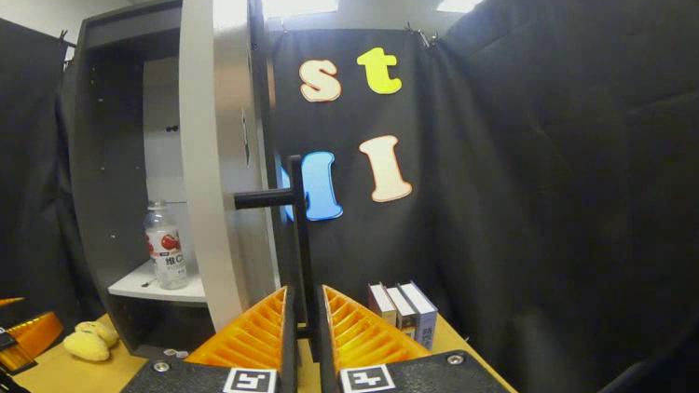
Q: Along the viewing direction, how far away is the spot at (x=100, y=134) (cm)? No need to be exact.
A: 44 cm.
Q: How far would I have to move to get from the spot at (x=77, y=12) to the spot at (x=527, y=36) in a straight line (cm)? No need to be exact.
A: 268 cm.
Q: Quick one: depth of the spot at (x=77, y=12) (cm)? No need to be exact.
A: 103 cm.
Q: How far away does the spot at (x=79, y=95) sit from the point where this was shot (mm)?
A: 351 mm.
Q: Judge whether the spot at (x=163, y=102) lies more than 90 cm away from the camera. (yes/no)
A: No.
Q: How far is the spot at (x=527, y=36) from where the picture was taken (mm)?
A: 662 mm.
